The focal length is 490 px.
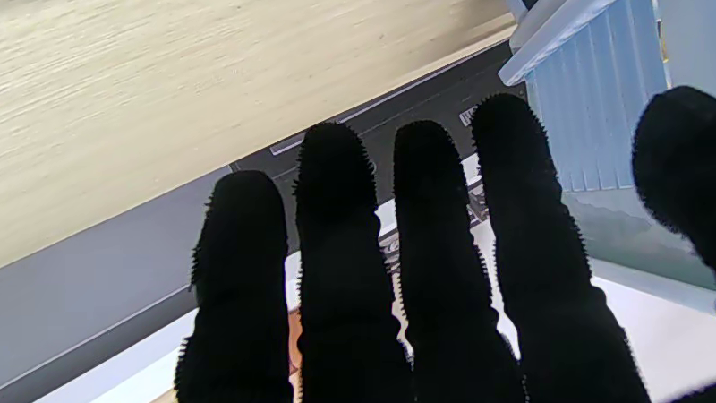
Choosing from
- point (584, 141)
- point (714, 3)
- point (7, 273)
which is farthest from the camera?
point (7, 273)

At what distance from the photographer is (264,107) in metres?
0.372

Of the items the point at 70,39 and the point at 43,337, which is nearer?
the point at 70,39

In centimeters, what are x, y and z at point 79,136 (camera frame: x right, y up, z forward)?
(-14.1, 3.4, 27.8)

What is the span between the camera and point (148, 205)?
1.734 ft

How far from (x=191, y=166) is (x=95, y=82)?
20.8 centimetres

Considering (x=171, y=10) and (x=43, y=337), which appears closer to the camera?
(x=171, y=10)

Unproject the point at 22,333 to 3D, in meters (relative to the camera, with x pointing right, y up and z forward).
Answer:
(-0.298, -0.118, 0.508)

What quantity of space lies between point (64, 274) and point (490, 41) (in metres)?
0.475

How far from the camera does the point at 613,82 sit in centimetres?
22.6

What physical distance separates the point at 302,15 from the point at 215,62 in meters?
0.051

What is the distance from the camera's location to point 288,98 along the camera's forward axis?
1.231 ft

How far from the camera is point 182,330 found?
51.6cm

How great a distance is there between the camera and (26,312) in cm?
50.9

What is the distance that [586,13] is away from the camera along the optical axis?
21.9cm

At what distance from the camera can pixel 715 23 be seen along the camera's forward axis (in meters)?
0.158

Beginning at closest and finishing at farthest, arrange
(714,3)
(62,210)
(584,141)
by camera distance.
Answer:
(714,3) → (584,141) → (62,210)

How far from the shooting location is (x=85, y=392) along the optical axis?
19.82 inches

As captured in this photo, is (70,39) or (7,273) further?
(7,273)

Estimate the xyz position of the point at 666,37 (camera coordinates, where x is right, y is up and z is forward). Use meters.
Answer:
(0.126, 0.067, 0.178)

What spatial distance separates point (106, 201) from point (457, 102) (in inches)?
13.89

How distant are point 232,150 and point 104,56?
0.760 feet

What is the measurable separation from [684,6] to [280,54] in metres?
0.208
